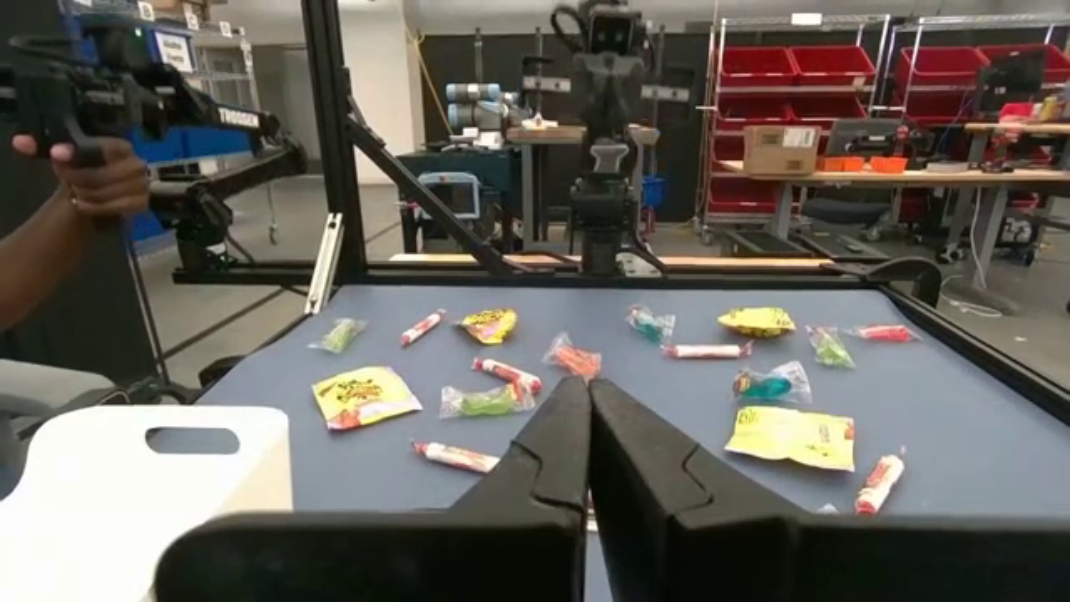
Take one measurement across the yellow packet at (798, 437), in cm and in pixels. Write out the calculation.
Real size ≈ 8.3 cm
Edges: (734, 428), (853, 445)
Size in pixels = sqrt((853 - 734)^2 + (445 - 428)^2) = 120 px
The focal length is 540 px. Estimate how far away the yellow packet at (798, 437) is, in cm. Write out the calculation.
Distance = focal length * real size / size in pixels = 540 * 8.3 / 120 = 37.4 cm
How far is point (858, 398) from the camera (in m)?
0.460
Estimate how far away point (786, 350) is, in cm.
54.9
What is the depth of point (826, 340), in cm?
54.1
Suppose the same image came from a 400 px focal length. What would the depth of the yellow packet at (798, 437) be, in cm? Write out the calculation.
Distance = focal length * real size / size in pixels = 400 * 8.3 / 120 = 27.7 cm
